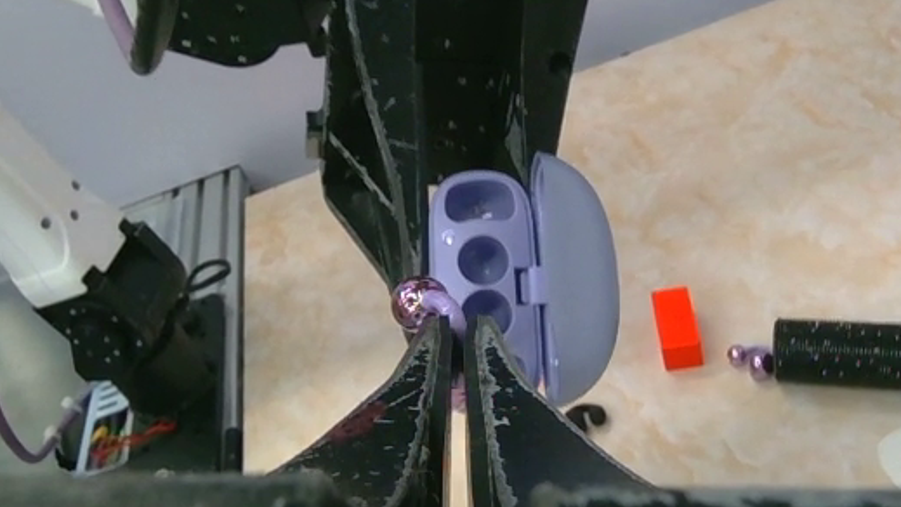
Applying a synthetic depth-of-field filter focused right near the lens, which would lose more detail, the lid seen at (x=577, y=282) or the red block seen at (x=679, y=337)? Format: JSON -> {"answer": "the red block"}
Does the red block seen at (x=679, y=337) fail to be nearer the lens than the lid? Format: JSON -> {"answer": "yes"}
